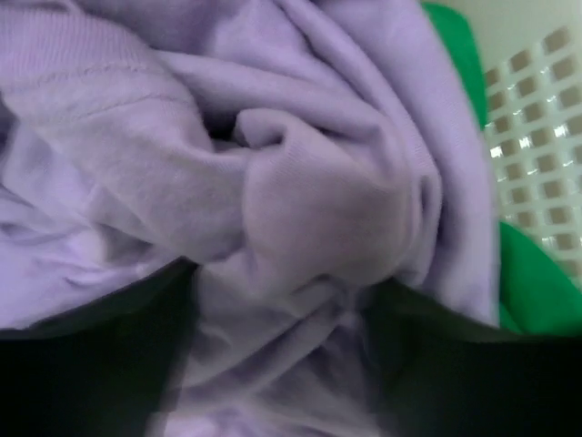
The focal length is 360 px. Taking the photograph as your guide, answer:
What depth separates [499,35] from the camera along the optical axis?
148 mm

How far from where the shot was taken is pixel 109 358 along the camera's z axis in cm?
7.4

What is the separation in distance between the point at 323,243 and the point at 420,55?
6.8 centimetres

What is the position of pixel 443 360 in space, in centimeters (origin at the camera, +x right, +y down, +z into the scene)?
(2.7, 2.4, 6.2)

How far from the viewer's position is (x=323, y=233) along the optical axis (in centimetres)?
9.9

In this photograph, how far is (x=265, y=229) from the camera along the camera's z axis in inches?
3.87

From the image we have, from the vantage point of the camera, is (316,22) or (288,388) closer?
(316,22)

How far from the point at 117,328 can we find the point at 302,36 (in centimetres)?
10.2

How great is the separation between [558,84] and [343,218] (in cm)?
11.0

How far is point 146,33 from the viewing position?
0.11m

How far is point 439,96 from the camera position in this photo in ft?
0.37

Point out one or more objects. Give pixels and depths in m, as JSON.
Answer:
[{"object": "crumpled lilac t-shirt", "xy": [300, 182], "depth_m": 0.094}, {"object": "green t-shirt", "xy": [527, 273], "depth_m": 0.141}]

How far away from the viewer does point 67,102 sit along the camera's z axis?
95 millimetres

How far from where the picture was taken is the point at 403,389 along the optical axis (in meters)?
0.08

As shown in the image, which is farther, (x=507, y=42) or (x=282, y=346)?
(x=507, y=42)

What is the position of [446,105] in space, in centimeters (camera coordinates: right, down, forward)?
(5.0, -3.8, 11.3)

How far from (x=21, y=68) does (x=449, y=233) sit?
0.438ft

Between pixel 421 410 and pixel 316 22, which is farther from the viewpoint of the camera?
pixel 316 22
